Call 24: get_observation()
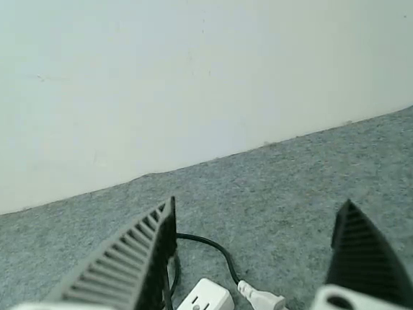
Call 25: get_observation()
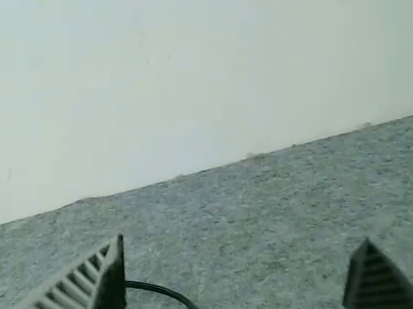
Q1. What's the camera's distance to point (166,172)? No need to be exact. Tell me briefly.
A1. Roughly 48 centimetres from the viewpoint.

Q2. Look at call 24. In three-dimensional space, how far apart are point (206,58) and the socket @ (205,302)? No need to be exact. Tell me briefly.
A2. Around 29 centimetres.

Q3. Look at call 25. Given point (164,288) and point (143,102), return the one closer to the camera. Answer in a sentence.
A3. Point (164,288) is nearer the lens.

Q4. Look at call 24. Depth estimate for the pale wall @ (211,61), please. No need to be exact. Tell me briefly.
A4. Somewhere near 42 centimetres.

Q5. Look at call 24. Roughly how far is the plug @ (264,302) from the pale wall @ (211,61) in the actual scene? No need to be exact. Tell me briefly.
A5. 30 centimetres

